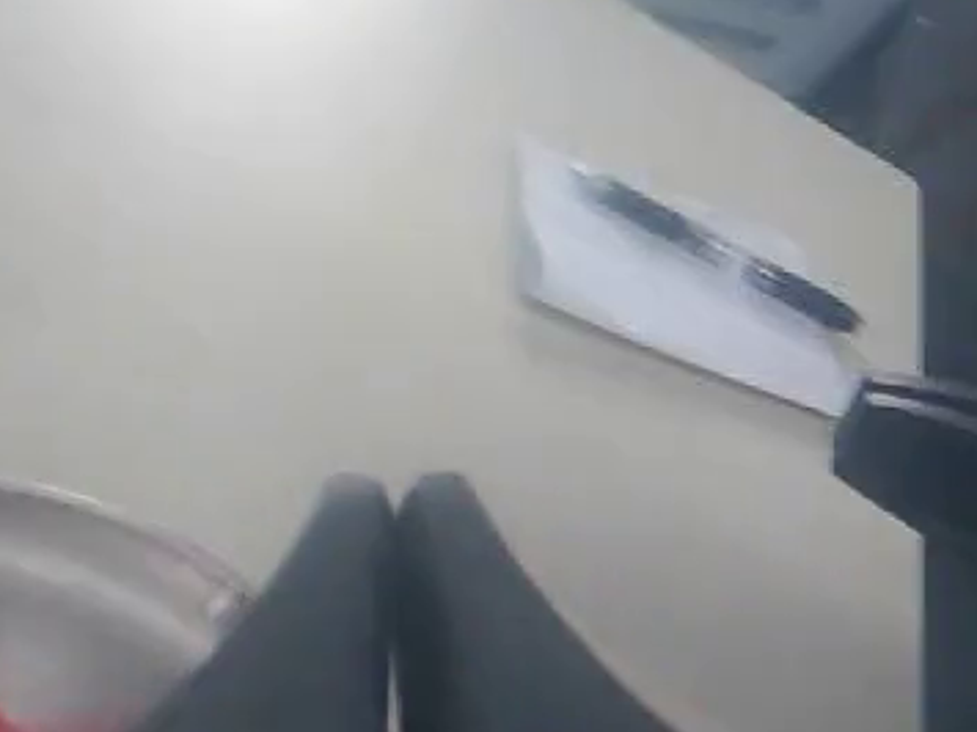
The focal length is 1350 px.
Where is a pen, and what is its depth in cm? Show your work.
Position in the image: (653, 216)
Opposite edges: (579, 178), (857, 324)
Apparent size = √((857 - 579)² + (324 - 178)²) = 314 px
True size ≈ 13.7 cm
Distance from the camera = focal length · true size / apparent size = 1350 · 13.7 / 314 = 58.9 cm
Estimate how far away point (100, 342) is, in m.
0.424
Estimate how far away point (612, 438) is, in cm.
48.7
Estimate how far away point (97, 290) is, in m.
0.438
